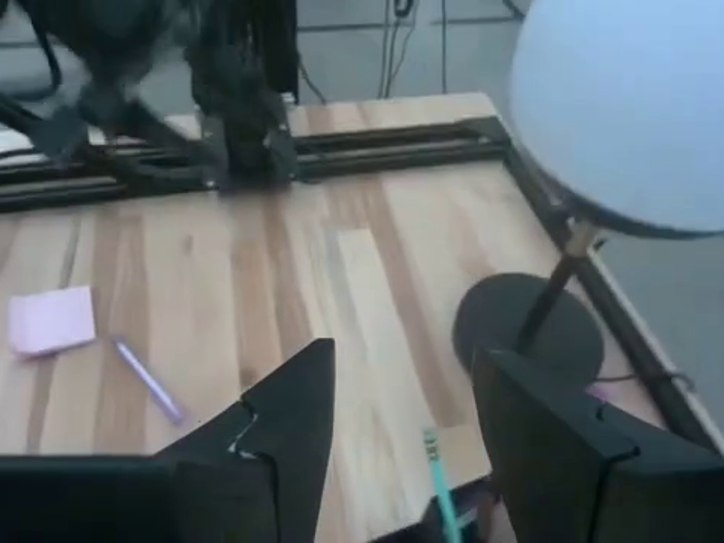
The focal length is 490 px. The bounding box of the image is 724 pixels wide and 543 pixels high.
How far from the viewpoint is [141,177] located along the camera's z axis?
0.612 meters

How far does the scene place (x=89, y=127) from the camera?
290 millimetres

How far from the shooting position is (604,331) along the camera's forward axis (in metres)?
0.531

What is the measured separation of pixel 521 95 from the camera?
31.0 cm

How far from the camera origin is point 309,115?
749mm

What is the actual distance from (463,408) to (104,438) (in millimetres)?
333

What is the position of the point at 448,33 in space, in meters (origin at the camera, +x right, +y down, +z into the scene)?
(0.507, -1.393, 2.861)

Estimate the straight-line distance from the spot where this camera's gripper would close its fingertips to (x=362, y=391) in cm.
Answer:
38.1

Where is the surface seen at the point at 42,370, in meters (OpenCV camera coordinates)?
(-0.312, 0.097, 0.470)

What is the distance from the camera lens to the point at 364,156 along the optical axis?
690mm

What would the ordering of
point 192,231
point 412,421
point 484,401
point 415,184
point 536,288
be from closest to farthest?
point 484,401 < point 412,421 < point 536,288 < point 192,231 < point 415,184

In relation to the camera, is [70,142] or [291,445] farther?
[70,142]

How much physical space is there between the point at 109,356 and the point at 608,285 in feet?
1.785

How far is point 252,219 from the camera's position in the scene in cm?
61.7

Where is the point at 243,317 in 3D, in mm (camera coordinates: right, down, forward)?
(-128, 50, 524)

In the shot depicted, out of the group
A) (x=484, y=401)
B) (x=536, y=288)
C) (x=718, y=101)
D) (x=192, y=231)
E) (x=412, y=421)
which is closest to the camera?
(x=484, y=401)

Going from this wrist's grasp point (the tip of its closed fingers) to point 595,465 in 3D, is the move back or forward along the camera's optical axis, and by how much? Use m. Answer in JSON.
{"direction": "back", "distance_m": 0.049}

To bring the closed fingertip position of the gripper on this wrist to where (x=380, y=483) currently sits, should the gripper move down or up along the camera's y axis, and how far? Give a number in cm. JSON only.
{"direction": "down", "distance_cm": 16.6}

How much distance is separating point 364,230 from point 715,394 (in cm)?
144.5

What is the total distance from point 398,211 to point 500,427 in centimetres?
56.2

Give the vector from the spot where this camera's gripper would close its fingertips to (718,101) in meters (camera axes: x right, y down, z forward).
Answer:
(0.153, -0.097, 0.113)

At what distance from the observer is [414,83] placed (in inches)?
97.86

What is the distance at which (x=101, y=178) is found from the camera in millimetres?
625

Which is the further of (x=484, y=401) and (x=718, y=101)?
(x=718, y=101)

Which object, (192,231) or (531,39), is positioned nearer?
(531,39)

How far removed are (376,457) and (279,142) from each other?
16.59 inches

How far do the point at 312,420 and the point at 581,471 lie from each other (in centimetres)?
4.0
